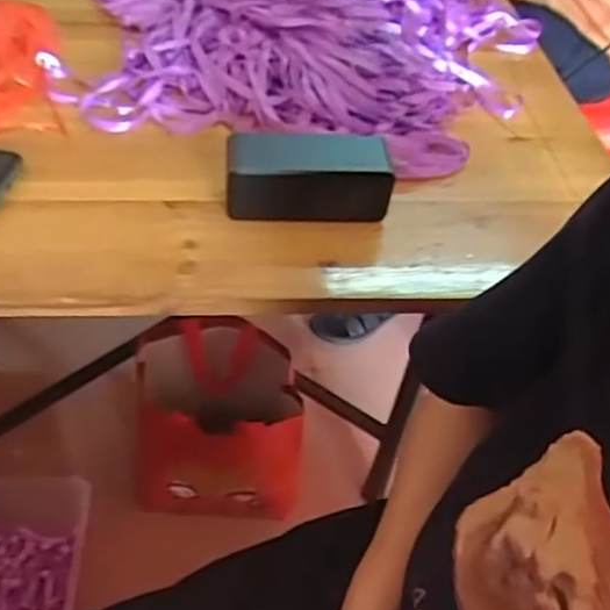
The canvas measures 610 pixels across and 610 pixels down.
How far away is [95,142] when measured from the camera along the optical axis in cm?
59.1

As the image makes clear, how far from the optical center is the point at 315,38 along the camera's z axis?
655mm

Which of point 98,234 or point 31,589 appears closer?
point 98,234

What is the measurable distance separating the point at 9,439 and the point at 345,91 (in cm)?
87.5

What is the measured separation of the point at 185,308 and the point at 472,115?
36.9cm

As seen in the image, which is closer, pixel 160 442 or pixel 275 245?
pixel 275 245

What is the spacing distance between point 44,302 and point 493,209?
1.201ft

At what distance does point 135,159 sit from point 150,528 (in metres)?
0.700

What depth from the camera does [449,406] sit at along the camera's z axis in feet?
1.414

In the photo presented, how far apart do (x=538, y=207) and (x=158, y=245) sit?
12.82 inches

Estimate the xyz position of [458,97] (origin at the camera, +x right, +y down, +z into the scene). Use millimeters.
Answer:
(156, -211, 676)

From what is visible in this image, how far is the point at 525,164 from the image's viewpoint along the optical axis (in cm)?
63.8

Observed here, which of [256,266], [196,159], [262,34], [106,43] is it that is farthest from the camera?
[106,43]

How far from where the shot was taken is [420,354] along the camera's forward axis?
1.418 feet

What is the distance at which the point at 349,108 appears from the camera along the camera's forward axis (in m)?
0.625

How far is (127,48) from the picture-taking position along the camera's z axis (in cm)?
68.2

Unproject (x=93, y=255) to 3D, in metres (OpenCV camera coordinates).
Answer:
(-0.158, -0.037, 0.500)

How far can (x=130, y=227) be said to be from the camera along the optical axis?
52.2 centimetres

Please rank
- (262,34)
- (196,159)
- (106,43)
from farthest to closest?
(106,43) > (262,34) > (196,159)

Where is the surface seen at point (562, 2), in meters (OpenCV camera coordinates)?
(0.445, -0.521, 1.143)

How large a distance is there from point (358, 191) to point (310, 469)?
0.782 metres

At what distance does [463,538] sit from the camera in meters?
0.333

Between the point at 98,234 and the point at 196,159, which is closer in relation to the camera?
the point at 98,234
